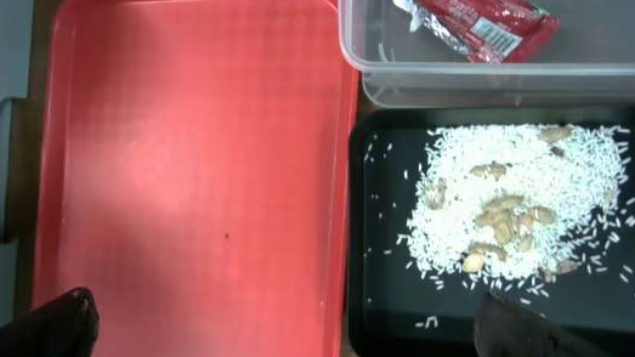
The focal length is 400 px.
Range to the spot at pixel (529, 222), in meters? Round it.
0.30 m.
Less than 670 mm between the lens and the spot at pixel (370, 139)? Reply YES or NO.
YES.
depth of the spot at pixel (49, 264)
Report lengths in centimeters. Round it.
37 cm.
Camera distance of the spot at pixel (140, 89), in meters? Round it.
0.36 m.
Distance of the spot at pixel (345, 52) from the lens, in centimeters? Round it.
23 cm.
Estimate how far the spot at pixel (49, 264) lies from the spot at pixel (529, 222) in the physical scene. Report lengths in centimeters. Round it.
43 cm.
